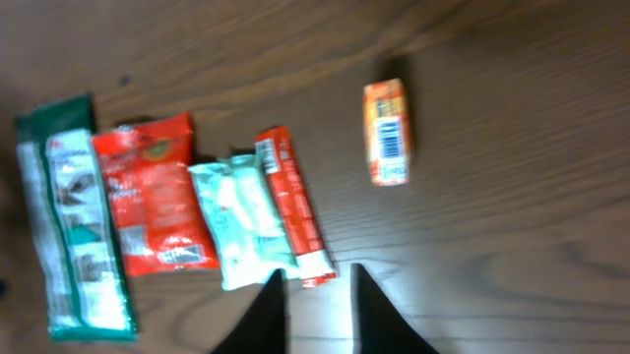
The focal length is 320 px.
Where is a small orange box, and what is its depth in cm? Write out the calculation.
Location: (386, 113)
Edge pixels: (382, 82), (392, 184)
Size in pixels = sqrt((392 - 382)**2 + (184 - 82)**2) = 102 px
Actual size ~ 7.3 cm
Distance from the camera = focal length * actual size / size in pixels = 320 * 7.3 / 102 = 22.9 cm
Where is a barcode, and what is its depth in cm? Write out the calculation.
Location: (266, 147)
Edge pixels: (263, 139), (271, 172)
Size in pixels = sqrt((271 - 263)**2 + (172 - 139)**2) = 34 px
Actual size ~ 3.3 cm
Distance from the camera = focal length * actual size / size in pixels = 320 * 3.3 / 34 = 31.1 cm
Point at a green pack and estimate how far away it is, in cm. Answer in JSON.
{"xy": [91, 314], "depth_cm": 39.0}
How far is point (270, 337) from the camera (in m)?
0.06
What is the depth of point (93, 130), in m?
0.37
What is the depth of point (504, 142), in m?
0.25
